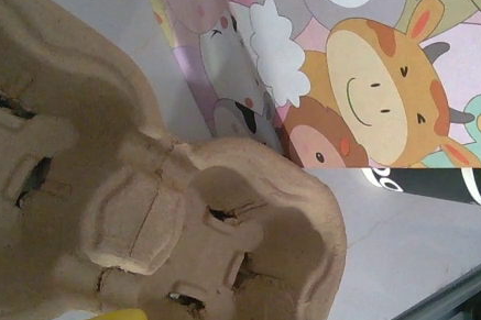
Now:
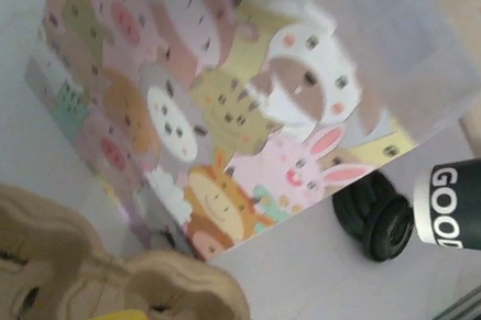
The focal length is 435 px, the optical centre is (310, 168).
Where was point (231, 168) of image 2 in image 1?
[441, 45]
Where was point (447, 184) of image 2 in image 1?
out of view
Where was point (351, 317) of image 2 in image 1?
[420, 243]
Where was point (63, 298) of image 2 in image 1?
[92, 197]
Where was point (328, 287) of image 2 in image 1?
[405, 205]
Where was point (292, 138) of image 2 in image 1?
out of view
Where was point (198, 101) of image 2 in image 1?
out of view
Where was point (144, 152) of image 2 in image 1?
out of view
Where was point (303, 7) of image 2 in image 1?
out of view
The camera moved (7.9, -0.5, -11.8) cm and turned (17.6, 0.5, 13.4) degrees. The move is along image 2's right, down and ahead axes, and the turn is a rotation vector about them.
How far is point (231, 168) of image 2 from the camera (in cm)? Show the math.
Match in image 1: (441, 45)
Lens distortion: small
Corrected for the turn = (441, 45) rotated by (-17.6, -0.5, -13.4) degrees = (416, 156)
Parallax in x = 416 − 231 = 185 px
Pixels from centre = 416 − 310 = 106 px
Depth = (focal length × move right − pixels from centre × move ahead) / parallax = (435 × 7.9 − 106 × (-11.8)) / 185 = (3436.5 − (-1250.8)) / 185 = 4687.3 / 185 = 25.3 cm
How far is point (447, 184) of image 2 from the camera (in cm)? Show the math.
Match in image 1: out of view, so can't triangulate
Depth ≈ 32.3 cm
